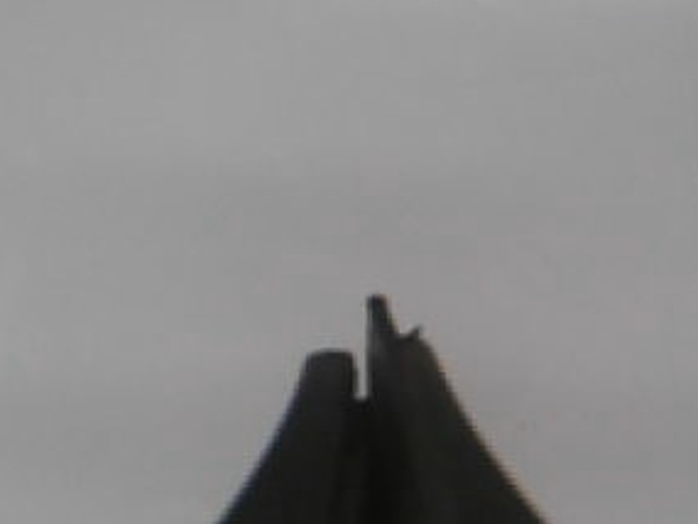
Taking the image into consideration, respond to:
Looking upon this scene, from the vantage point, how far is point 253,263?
0.349 meters

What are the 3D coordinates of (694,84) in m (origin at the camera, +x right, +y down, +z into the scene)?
(0.095, -0.049, 0.330)

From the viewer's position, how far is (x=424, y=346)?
4.51 inches

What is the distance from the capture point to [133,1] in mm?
338

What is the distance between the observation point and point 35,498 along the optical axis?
14.39 inches

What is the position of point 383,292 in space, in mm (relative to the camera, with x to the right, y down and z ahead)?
(10, 9, 347)

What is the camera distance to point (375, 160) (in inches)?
13.40

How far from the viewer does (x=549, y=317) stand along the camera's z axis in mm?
344

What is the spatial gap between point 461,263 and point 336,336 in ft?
0.137

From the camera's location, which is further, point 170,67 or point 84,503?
point 84,503

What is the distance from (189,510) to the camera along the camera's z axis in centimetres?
36.3

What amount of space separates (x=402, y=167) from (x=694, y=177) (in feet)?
0.265

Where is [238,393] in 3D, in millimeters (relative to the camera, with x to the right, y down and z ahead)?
(-32, 37, 356)

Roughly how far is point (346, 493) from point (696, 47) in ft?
0.881

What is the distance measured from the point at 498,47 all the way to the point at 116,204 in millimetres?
118

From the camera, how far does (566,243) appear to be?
1.116 feet

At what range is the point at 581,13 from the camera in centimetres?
32.9

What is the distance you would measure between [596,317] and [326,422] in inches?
10.02
